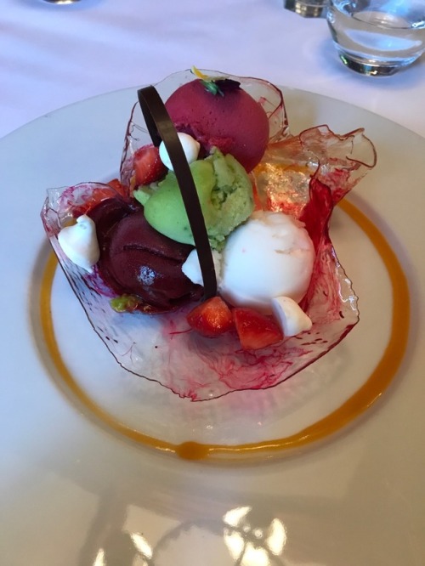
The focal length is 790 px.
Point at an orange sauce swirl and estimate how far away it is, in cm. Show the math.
Pixel: (282, 443)
Edge pixels: (81, 399), (405, 346)
Span in the image = sqrt((405 - 81)^2 + (399 - 346)^2) = 328 px
Real span ≈ 14.2 cm
Distance = focal length * real span / span in the image = 790 * 14.2 / 328 = 34.2 cm
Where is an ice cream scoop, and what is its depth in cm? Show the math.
Pixel: (212, 197)
Edge pixels: (144, 216), (252, 185)
Span in the image = sqrt((252 - 144)^2 + (216 - 185)^2) = 112 px
Real span ≈ 5.0 cm
Distance = focal length * real span / span in the image = 790 * 5.0 / 112 = 35.3 cm
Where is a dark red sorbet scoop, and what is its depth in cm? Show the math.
Pixel: (141, 257)
Edge pixels: (95, 206), (182, 304)
Span in the image = sqrt((182 - 95)^2 + (304 - 206)^2) = 131 px
Real span ≈ 6.1 cm
Distance = focal length * real span / span in the image = 790 * 6.1 / 131 = 36.8 cm
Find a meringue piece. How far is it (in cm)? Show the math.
Pixel: (81, 242)
Edge pixels: (76, 218), (86, 270)
Span in the image = sqrt((86 - 76)^2 + (270 - 218)^2) = 53 px
Real span ≈ 2.4 cm
Distance = focal length * real span / span in the image = 790 * 2.4 / 53 = 35.8 cm
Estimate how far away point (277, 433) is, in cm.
33.2
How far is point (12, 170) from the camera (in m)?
0.41
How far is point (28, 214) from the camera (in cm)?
39.8
